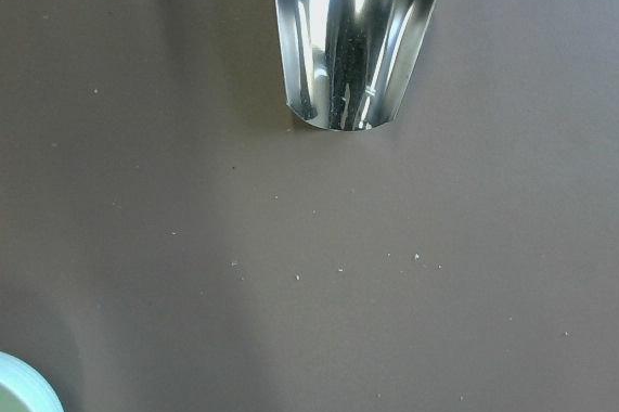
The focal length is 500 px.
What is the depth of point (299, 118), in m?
0.331
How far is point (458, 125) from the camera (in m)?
0.341
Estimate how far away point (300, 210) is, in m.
0.335
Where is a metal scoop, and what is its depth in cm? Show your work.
Location: (358, 12)
Edge pixels: (275, 14), (430, 14)
Size in pixels = 430 - 275 = 155 px
True size ≈ 9.6 cm
Distance from the camera = focal length · true size / size in pixels = 500 · 9.6 / 155 = 31.0 cm
